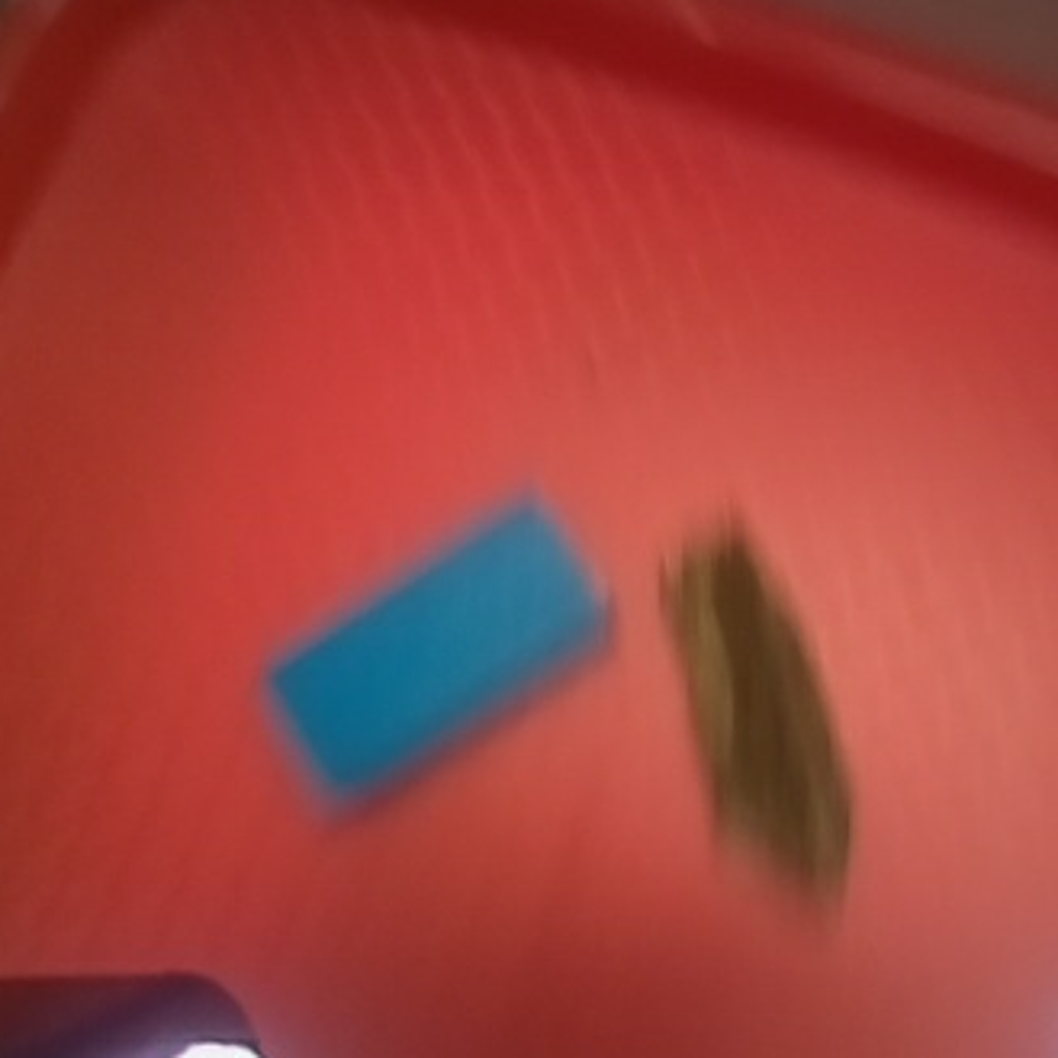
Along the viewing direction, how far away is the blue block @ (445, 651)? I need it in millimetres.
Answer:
Around 193 millimetres
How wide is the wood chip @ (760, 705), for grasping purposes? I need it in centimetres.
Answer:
Around 2.5 centimetres
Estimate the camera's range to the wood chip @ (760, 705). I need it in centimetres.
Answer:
Around 19.5 centimetres
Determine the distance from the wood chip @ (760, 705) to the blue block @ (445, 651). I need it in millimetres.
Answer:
Around 58 millimetres
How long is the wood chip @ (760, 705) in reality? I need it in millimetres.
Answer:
Around 68 millimetres
